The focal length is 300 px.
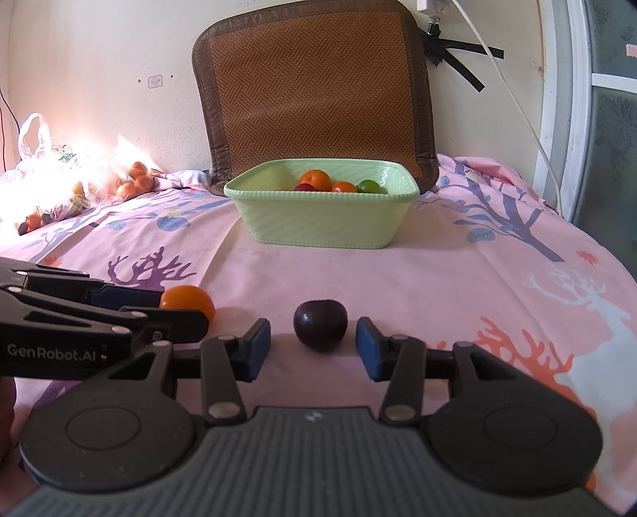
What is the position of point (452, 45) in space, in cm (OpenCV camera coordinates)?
(24.2, -36.3, 37.5)

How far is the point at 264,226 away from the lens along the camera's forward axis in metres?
0.259

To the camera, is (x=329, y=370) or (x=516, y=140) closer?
(x=329, y=370)

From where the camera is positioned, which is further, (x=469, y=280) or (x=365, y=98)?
(x=365, y=98)

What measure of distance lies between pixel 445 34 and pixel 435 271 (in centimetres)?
44.2

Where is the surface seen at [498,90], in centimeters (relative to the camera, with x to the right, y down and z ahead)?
(34.3, -30.5, 40.3)

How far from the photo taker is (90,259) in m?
0.257

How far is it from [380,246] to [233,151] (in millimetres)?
359

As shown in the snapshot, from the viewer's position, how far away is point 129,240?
29.1cm

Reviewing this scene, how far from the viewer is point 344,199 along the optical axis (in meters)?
0.222

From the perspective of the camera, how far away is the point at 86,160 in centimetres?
41.2

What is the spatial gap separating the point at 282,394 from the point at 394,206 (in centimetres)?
16.2

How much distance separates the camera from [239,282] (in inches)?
8.49

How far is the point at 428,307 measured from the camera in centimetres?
18.5

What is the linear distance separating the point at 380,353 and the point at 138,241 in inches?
11.47

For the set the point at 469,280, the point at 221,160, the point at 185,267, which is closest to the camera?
the point at 469,280

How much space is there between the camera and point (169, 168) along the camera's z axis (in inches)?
20.78

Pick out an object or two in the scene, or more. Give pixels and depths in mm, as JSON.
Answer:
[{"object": "dark plum", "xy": [321, 324], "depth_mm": 149}]
